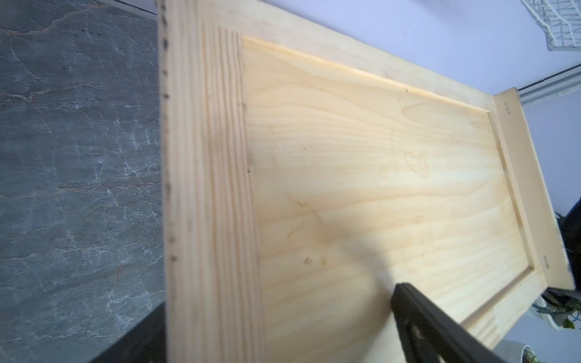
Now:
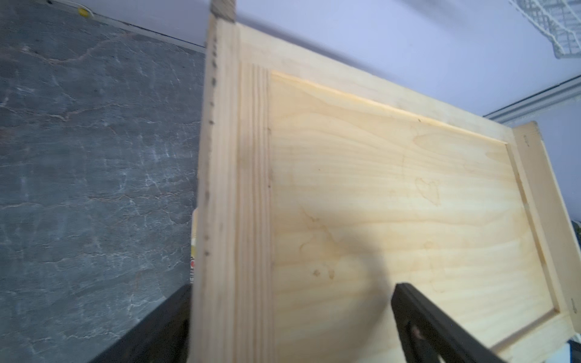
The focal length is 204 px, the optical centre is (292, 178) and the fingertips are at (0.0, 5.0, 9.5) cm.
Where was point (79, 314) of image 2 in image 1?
[52, 313]
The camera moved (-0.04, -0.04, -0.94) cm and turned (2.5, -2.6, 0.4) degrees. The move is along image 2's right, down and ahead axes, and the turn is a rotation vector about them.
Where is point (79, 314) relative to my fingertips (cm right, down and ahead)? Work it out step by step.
Same point in image 1: (52, 313)
Lens distortion: small, but non-square pixels can throw off triangulation
Estimated depth ≈ 19.9 cm
Right of the camera ≈ -20.8 cm
Down from the camera ≈ 12.4 cm
Offset = (right, down, depth) - fingertips = (-20.8, 12.4, 19.9) - (0.0, 5.0, 9.5) = (-20.8, 7.4, 10.4) cm
Between the fingers? no
